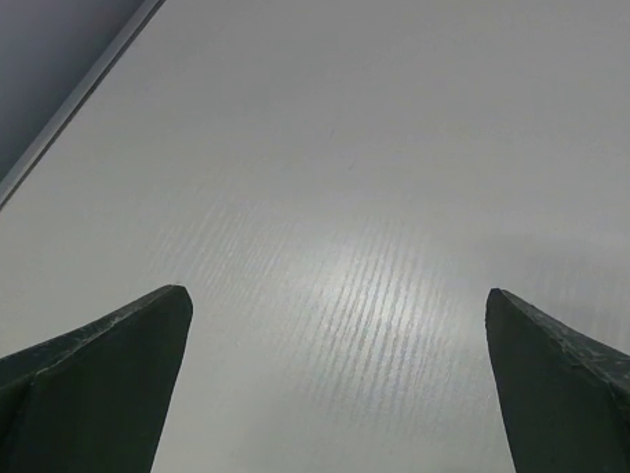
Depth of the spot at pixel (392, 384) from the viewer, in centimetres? about 22.4 cm
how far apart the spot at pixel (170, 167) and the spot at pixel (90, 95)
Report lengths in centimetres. about 8.6 cm
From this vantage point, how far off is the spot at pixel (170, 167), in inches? about 11.9 in
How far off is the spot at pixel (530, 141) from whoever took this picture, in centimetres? about 27.3 cm
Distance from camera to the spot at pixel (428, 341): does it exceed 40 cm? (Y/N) N
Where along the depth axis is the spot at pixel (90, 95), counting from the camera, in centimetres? about 34.1 cm
